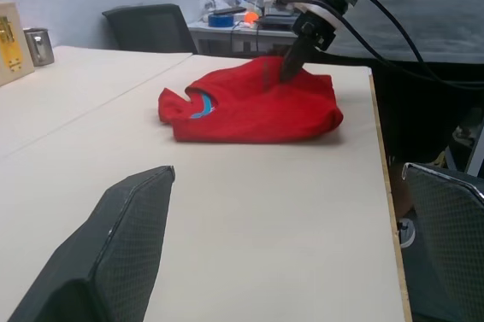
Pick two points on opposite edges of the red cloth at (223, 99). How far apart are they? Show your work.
Physical span ≈ 24.0 cm
Edge pixels: (159, 99), (334, 99)
Apparent span = 334 − 159 = 175 px
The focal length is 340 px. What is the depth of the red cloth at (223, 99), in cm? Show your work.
Depth = focal length × physical span ÷ apparent span = 340 × 24.0 ÷ 175 = 46.6 cm
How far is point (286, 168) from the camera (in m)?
0.333
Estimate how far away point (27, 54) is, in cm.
59.6
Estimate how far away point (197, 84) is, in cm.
50.2
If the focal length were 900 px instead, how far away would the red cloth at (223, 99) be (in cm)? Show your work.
Depth = focal length × physical span ÷ apparent span = 900 × 24.0 ÷ 175 = 123.4 cm
